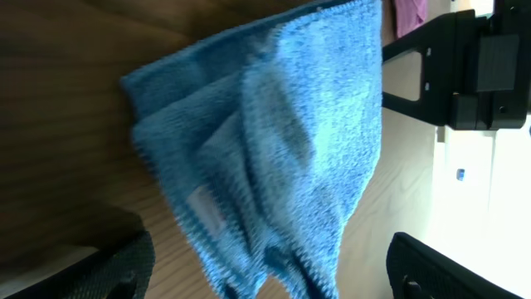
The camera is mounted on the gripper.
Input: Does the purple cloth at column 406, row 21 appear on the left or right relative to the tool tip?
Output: Right
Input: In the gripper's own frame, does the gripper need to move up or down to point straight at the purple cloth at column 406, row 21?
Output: Up
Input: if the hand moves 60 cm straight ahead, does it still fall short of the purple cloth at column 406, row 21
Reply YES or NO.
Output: NO
